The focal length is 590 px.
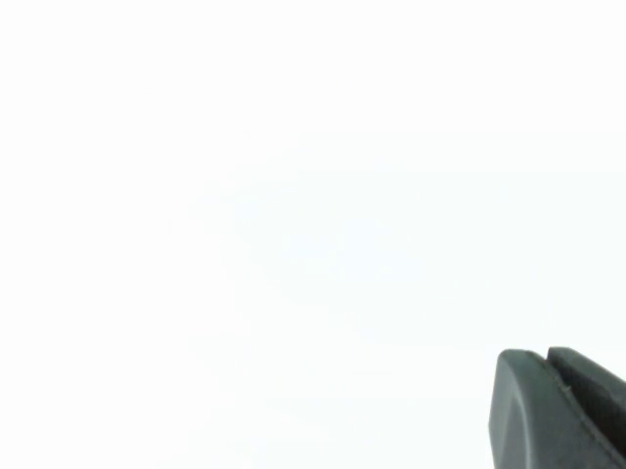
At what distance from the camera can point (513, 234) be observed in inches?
16.18

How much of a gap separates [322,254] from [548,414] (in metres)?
0.336

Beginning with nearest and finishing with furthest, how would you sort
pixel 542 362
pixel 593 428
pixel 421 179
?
pixel 593 428 → pixel 542 362 → pixel 421 179

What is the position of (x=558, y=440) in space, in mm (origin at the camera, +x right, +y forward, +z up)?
(33, 79, -26)

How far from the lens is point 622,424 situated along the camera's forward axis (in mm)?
85

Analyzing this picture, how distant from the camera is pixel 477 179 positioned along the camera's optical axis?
40.6 centimetres

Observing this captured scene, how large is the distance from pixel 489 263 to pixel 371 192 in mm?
97

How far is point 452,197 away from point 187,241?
7.41 inches

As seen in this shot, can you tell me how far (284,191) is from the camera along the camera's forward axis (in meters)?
0.413

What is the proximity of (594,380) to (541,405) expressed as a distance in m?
0.014

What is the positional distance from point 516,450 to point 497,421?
1.6 cm

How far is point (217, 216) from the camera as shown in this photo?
1.366 ft

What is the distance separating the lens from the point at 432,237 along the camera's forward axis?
0.414 metres

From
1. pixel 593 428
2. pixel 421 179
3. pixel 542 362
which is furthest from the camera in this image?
pixel 421 179

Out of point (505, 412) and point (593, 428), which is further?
point (505, 412)

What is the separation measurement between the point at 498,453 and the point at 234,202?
32.4cm

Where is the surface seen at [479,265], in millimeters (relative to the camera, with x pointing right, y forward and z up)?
(119, 415, -16)

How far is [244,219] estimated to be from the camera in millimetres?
417

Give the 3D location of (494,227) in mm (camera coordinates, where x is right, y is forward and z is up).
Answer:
(128, 411, 11)

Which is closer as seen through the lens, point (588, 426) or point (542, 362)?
point (588, 426)

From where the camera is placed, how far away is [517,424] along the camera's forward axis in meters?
0.095

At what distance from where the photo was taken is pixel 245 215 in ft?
1.366
